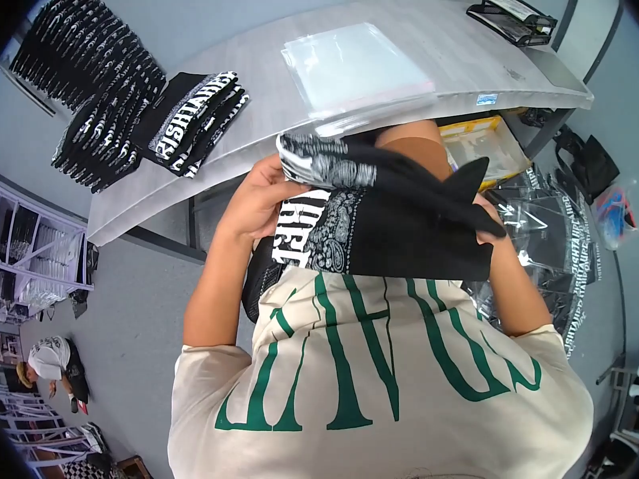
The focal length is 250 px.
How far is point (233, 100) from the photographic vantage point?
17.16 inches

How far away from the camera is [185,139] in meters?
0.39

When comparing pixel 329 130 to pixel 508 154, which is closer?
pixel 329 130

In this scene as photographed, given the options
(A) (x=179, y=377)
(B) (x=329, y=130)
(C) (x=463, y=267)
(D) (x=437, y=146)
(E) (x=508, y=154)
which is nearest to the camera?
(C) (x=463, y=267)

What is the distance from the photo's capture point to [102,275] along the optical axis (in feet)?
3.93

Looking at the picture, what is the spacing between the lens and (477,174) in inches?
9.11

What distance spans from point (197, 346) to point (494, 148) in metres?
1.42

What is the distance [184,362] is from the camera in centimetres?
29.0

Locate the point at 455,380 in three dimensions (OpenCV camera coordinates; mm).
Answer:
(119, 126, 167)

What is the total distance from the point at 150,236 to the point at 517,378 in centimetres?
138.8

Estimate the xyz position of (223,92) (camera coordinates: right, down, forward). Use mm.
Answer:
(-197, -295, 404)

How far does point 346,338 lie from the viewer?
0.827 ft

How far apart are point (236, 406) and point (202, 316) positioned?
0.18 meters

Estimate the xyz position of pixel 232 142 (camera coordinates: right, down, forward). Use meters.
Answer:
(-0.183, -0.201, 0.462)

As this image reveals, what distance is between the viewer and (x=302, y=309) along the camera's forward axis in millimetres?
305

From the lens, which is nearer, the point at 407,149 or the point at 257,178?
the point at 257,178

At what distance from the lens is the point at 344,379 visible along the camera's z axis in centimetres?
19.6

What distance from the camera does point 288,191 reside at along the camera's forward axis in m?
0.29

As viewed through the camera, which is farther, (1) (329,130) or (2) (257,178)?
(1) (329,130)

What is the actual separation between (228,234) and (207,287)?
8.9cm

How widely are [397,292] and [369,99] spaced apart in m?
0.36

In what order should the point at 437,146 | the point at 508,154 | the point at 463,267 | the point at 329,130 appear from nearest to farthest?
the point at 463,267 → the point at 329,130 → the point at 437,146 → the point at 508,154

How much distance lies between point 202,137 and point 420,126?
459 millimetres
